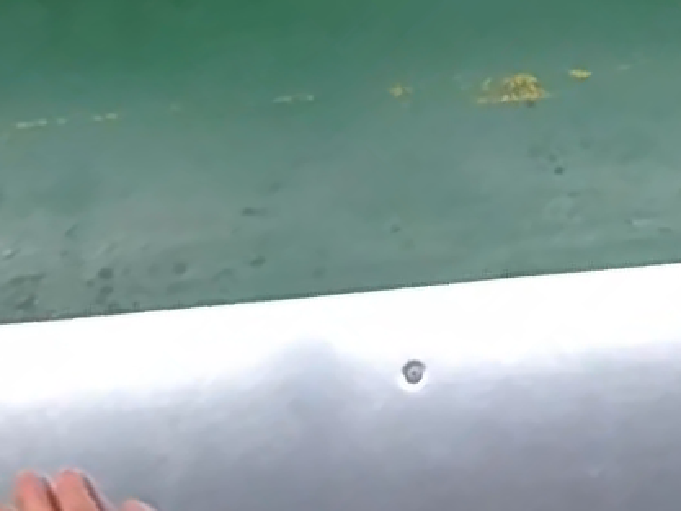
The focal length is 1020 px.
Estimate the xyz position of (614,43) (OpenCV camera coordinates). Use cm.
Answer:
(20.8, -16.1, 73.9)

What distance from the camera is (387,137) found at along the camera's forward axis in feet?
2.48

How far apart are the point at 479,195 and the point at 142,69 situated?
0.28 metres

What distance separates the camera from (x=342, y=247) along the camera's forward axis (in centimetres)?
73.5

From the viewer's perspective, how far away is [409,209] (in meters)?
0.73

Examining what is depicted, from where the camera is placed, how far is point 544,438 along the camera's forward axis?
24.50 inches

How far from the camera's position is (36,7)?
0.85 m

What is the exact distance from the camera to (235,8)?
81.0 centimetres

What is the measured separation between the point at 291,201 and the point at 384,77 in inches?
4.61

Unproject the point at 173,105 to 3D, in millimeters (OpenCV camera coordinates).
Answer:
(-120, -115, 791)

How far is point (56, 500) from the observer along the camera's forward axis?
669 mm

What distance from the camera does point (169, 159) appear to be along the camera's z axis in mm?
779

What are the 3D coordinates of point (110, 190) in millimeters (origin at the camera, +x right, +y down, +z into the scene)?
(-160, -50, 780)

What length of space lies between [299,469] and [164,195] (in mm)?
227

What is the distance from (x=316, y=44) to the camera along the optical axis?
786 mm
